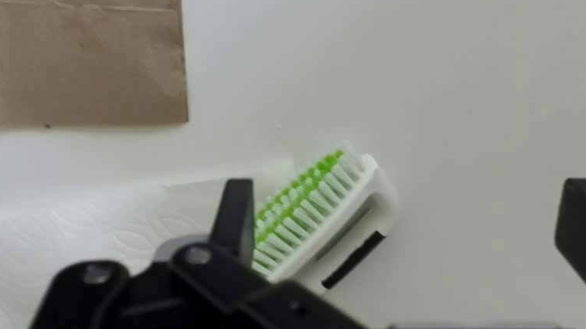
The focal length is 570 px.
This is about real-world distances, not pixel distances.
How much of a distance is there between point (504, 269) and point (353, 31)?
0.19 metres

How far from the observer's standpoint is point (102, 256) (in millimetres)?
341

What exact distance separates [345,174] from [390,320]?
114mm

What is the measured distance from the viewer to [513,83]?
325 millimetres

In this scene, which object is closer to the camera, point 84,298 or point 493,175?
point 84,298

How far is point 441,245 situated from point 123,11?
0.772 ft

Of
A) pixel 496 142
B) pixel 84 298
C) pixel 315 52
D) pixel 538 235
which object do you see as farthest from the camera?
pixel 538 235

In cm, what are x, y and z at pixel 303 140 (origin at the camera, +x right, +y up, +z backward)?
(0.6, 1.4, -33.0)

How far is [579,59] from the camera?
0.32 metres

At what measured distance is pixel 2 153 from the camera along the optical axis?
1.052 feet

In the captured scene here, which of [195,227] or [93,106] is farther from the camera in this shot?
[195,227]

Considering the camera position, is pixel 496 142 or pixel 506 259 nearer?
pixel 496 142

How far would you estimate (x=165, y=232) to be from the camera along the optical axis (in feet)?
1.12

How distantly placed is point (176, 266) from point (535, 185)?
0.29 meters

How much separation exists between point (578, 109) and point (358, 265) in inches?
6.41

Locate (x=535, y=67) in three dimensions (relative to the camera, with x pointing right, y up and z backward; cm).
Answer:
(13.9, 5.6, -32.2)

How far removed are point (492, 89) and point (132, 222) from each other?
0.734 ft

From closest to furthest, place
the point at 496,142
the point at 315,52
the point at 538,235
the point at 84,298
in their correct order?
the point at 84,298 → the point at 315,52 → the point at 496,142 → the point at 538,235

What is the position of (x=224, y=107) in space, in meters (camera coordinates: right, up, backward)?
(-0.039, 0.032, -0.320)

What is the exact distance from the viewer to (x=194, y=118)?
32.1 cm

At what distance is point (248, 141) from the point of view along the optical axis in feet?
1.08

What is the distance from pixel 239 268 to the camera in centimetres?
11.3

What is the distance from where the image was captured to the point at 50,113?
31.4 centimetres
